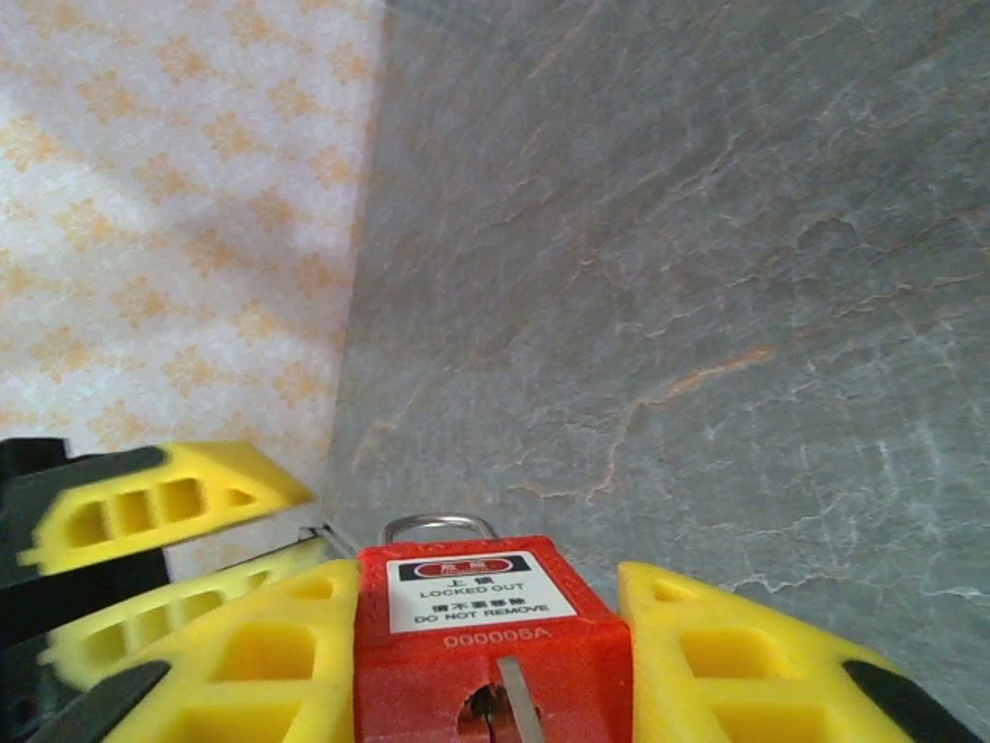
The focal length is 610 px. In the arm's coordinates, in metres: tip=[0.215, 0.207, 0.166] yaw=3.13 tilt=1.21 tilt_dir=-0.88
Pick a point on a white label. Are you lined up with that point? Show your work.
White label: at (500, 587)
Where the gripper would land if it went straight down: (503, 594)
Offset right in the image ≈ 0.004 m
Offset up in the image ≈ 0.001 m
Image right, in the arm's axes = (cos(yaw), sin(yaw)) = (cos(3.13), sin(3.13)) = (-1.000, 0.012)
Image up, in the arm's axes = (-sin(yaw), cos(yaw)) = (-0.012, -1.000)
Move = offset right * image right + offset up * image up = 0.004 * (-1.000, 0.012) + 0.001 * (-0.012, -1.000) = (-0.004, -0.001) m
New position = tip + move = (0.215, 0.207) + (-0.004, -0.001) = (0.211, 0.206) m
Distance to move = sqrt((-0.004)^2 + (-0.001)^2) = 0.004 m
Lined up (within 0.02 m)? 0.004 < 0.02, so yes
